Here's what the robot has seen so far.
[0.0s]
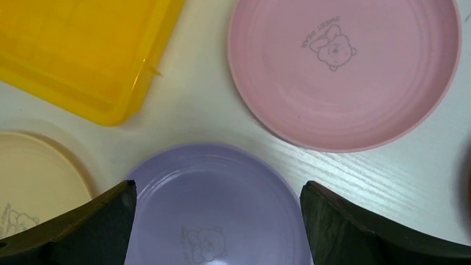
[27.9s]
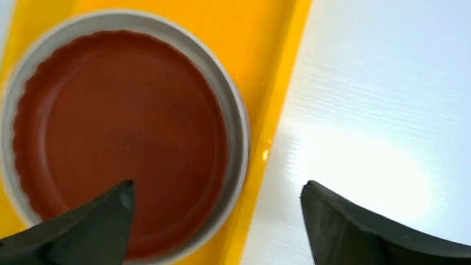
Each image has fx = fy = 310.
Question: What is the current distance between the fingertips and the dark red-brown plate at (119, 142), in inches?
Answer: 5.2 inches

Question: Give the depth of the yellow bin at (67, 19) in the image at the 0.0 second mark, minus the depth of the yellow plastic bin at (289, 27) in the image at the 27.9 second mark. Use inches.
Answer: 3.3 inches

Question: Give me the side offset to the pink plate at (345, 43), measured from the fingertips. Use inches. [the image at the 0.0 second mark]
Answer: Right: 4.7 inches

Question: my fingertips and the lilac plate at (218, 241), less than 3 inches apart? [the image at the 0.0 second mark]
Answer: Nope

